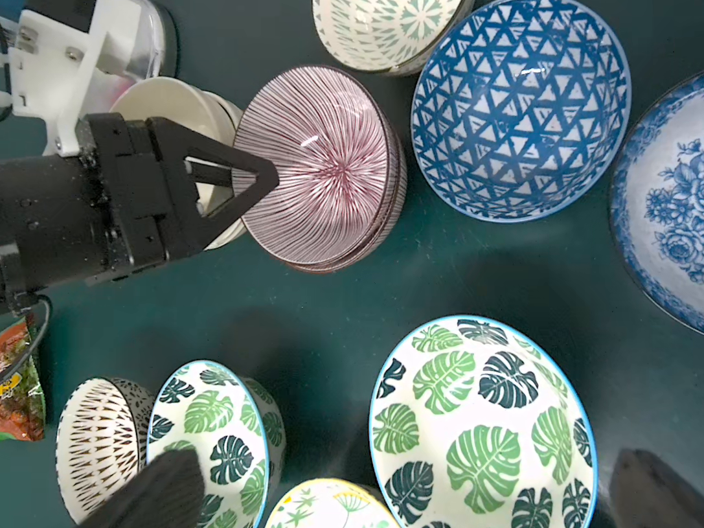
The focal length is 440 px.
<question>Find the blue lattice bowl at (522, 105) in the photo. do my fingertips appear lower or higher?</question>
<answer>The fingertips are lower in the photo.</answer>
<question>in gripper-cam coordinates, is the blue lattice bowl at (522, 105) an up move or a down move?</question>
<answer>Go up to aim at the blue lattice bowl at (522, 105).</answer>
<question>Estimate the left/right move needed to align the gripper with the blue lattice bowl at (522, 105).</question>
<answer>My estimate is 74 millimetres to the right.</answer>
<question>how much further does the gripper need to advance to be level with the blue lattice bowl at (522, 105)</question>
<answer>203 millimetres ahead.</answer>
